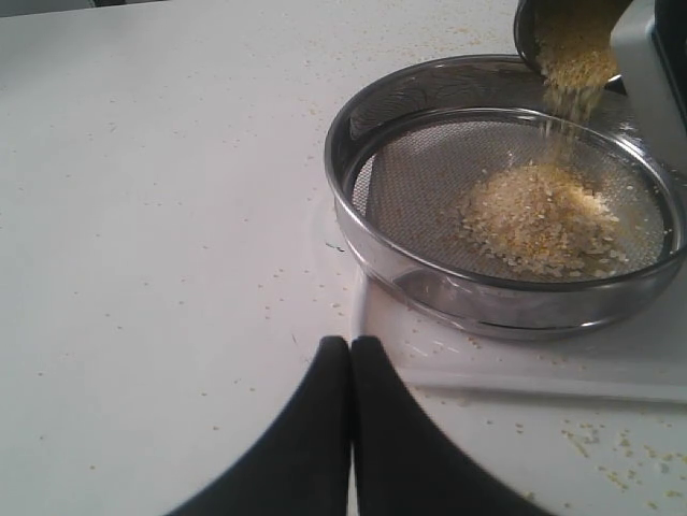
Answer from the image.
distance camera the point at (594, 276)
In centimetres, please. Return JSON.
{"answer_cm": 27.9}
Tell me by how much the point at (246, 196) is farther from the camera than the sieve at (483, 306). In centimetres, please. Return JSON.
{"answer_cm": 13.1}
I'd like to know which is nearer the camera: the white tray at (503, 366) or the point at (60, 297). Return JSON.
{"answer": "white tray at (503, 366)"}
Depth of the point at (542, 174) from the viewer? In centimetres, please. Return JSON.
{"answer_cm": 31.7}
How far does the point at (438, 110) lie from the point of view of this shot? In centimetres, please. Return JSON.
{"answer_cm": 37.7}
